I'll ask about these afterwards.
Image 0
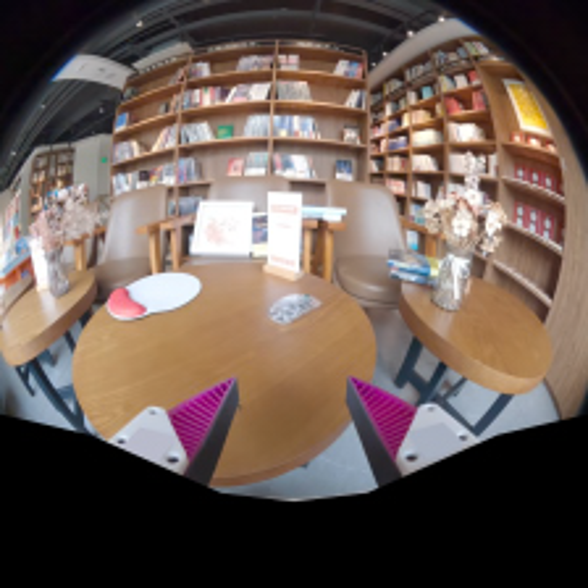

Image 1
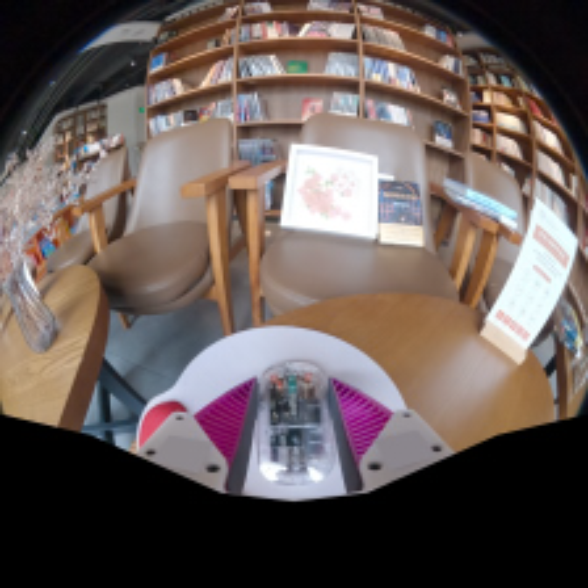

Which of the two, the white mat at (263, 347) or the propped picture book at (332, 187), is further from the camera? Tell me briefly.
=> The propped picture book is further.
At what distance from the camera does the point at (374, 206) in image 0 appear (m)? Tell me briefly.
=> It's roughly 1.186 m from the lens.
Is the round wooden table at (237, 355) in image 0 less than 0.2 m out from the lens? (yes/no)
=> No
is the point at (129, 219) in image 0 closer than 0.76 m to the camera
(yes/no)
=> No
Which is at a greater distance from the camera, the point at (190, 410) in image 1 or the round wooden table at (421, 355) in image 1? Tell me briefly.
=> That's the round wooden table at (421, 355) in image 1.
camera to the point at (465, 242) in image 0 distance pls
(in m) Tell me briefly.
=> That's 0.389 m.
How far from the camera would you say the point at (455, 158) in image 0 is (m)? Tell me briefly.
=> About 1.570 m from the camera.
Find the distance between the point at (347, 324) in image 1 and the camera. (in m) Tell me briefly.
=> Maybe 0.272 m.
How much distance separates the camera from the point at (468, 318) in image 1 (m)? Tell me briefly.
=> The point at (468, 318) in image 1 sits about 0.275 m away.
